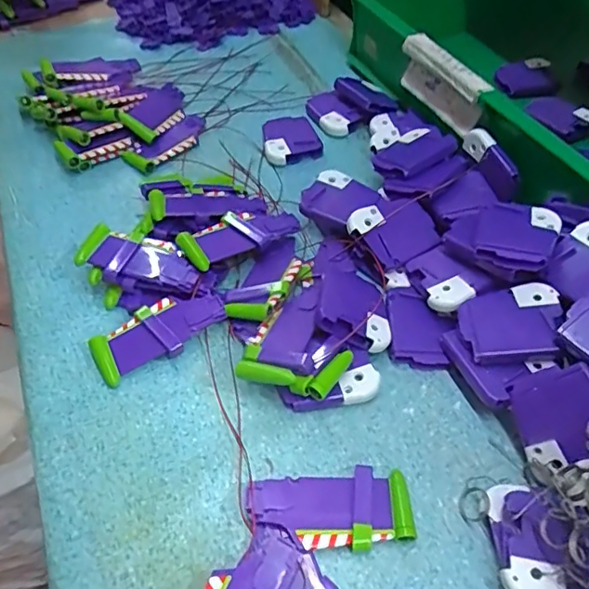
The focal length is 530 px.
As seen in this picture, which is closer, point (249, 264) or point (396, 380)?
point (396, 380)

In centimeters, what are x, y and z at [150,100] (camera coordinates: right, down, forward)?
(-14.0, -18.8, 51.3)

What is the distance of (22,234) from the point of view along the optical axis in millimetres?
434

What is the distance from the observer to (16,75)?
563 millimetres

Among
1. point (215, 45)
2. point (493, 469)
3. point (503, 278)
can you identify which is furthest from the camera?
point (215, 45)

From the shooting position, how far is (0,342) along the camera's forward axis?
0.77 metres

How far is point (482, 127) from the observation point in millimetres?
427

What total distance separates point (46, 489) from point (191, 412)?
0.09m

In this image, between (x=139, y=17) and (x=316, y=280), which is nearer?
(x=316, y=280)

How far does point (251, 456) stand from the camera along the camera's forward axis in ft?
1.03

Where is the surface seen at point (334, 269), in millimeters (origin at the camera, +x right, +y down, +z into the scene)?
(30, -18, 392)

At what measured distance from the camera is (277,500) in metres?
0.29

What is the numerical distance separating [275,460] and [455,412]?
0.12m

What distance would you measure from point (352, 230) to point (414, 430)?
14.6cm

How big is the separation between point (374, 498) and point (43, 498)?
0.19 meters

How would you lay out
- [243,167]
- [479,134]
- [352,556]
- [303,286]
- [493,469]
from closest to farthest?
[352,556] < [493,469] < [303,286] < [479,134] < [243,167]

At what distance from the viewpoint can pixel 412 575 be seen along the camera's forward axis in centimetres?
27.6

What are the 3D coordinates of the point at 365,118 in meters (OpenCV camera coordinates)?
(0.067, -0.166, 0.498)

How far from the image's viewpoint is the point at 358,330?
0.34 metres

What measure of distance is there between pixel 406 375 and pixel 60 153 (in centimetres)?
36.4

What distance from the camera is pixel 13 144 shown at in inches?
20.31

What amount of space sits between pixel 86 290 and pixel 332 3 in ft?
1.52

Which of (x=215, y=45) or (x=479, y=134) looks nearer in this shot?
(x=479, y=134)
